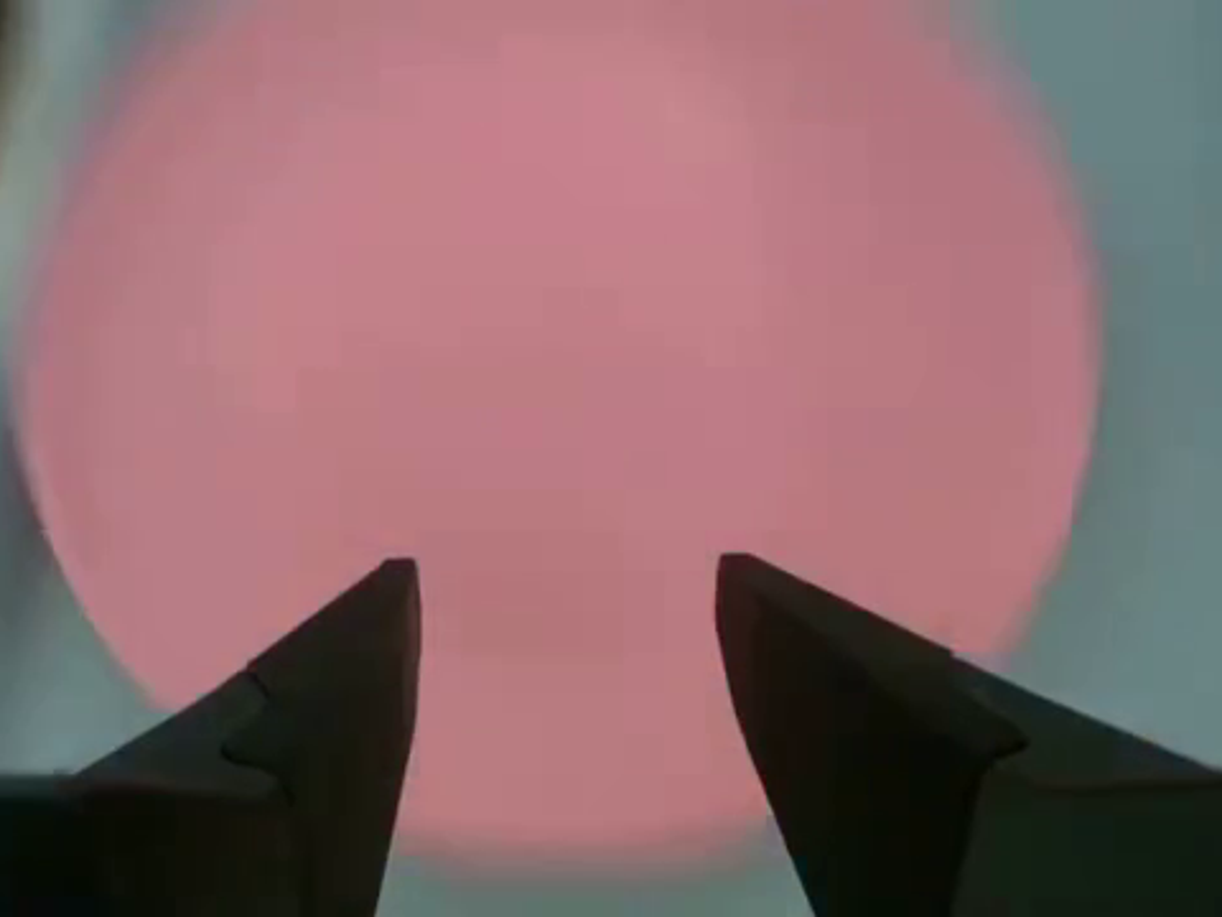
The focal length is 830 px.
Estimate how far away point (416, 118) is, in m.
0.226
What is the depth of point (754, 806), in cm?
17.6
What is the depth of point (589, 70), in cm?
22.9
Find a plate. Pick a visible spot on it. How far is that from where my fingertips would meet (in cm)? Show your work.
Where the fingertips would meet: at (580, 602), depth ≈ 10.9 cm
Plate: at (553, 332), depth ≈ 20.7 cm
Forward = object depth - fingertip depth = 20.7 - 10.9 = 9.8 cm
Right of the fingertips ≈ 0.3 cm
Down from the fingertips ≈ -5.1 cm
Total distance = √(forward² + right² + down²) = √(9.8² + 0.3² + (-5.1)²) = 11.1 cm
